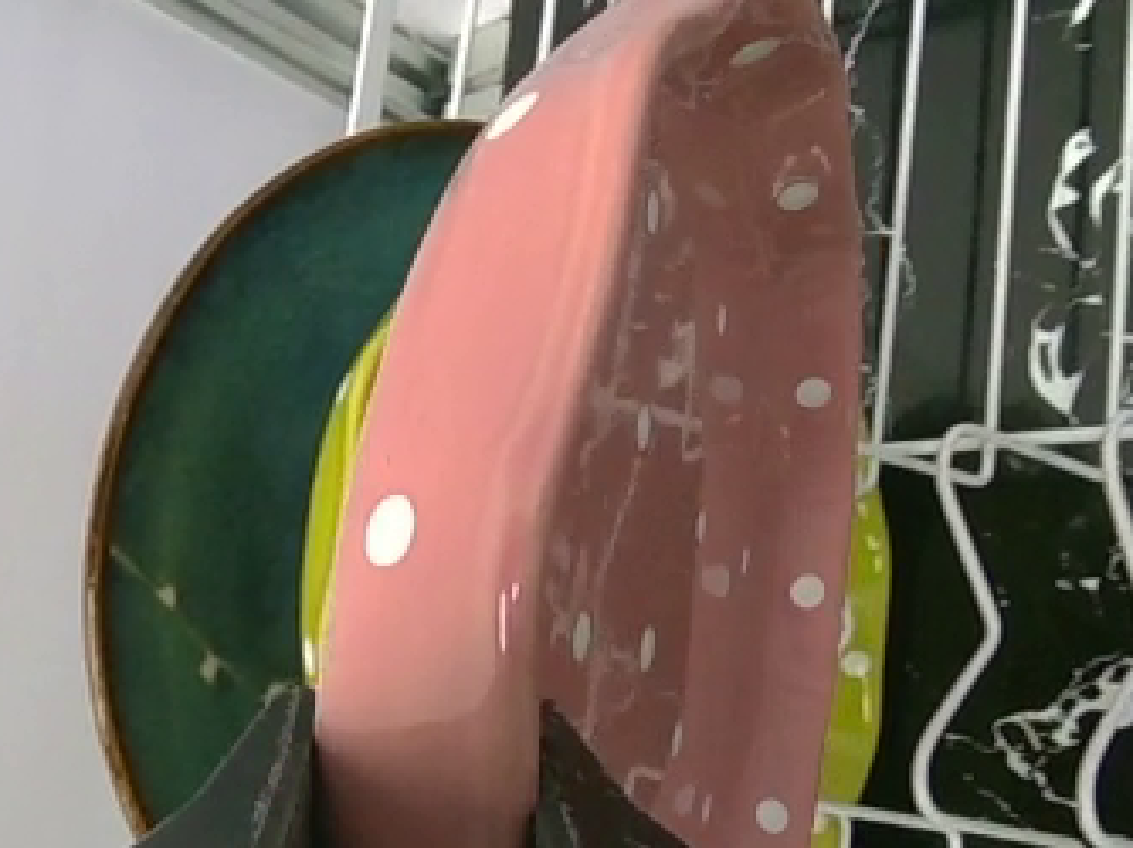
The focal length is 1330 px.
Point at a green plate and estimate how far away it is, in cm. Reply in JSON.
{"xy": [198, 510], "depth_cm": 26.3}
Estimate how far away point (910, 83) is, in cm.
39.1
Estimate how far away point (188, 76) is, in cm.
51.2
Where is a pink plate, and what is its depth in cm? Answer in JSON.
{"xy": [653, 469], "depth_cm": 23.0}
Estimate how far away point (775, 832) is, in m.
0.260
